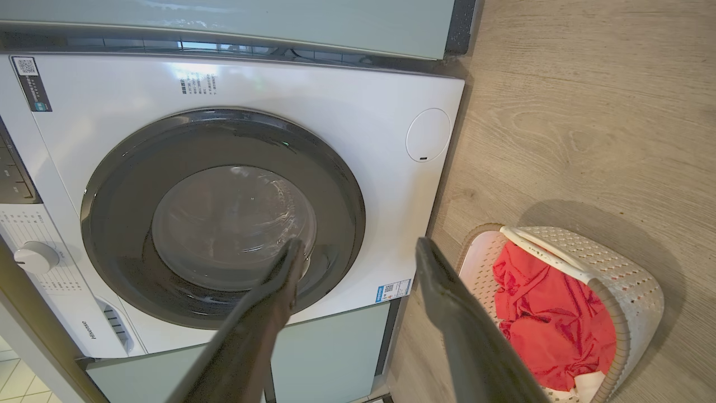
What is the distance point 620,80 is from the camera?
34.5 centimetres

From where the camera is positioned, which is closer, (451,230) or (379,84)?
(379,84)

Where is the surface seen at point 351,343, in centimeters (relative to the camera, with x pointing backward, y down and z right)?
(-87.5, 46.1, -1.6)

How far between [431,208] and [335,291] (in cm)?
33.0

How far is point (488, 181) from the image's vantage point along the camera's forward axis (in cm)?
56.7

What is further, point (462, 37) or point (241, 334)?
point (462, 37)

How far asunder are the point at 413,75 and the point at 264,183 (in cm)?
35.5

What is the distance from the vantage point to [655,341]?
1.064 feet

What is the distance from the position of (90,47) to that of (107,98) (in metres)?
0.073

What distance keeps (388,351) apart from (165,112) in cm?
102.8

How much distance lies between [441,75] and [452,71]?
0.159 ft

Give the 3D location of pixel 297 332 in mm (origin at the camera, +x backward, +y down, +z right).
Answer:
(-758, 367, -161)

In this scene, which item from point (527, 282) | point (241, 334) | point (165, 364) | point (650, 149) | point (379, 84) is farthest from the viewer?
point (165, 364)

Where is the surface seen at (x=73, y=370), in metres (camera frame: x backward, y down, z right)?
(-0.563, 0.376, -0.622)

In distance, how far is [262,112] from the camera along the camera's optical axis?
461mm

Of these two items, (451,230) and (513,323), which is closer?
(513,323)

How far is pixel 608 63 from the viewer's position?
355 millimetres

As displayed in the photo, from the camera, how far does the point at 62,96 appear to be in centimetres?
37.0

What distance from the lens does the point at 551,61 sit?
430mm

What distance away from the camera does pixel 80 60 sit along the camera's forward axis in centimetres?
36.1

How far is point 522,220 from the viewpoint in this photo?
500 millimetres

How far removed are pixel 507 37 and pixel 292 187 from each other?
497mm

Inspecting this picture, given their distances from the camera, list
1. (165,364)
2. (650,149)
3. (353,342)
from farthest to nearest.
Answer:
1. (353,342)
2. (165,364)
3. (650,149)
